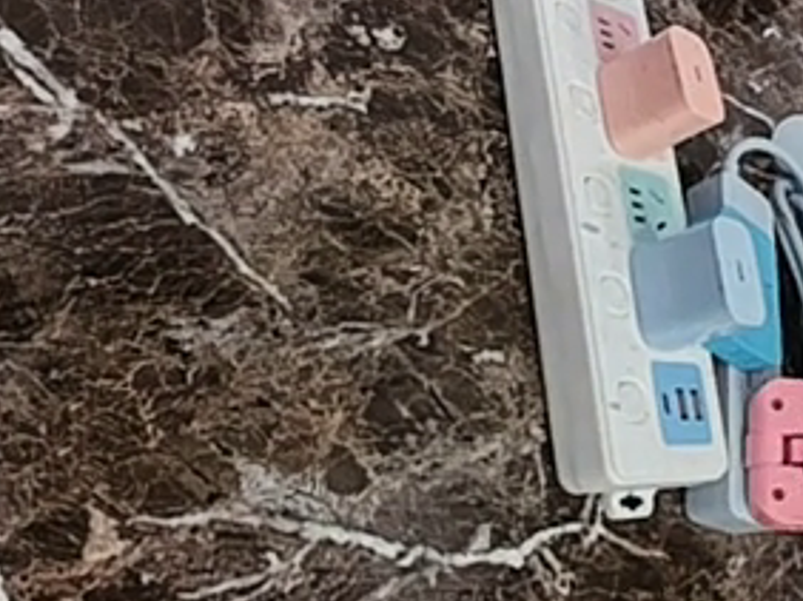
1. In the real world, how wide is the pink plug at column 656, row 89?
50 millimeters.
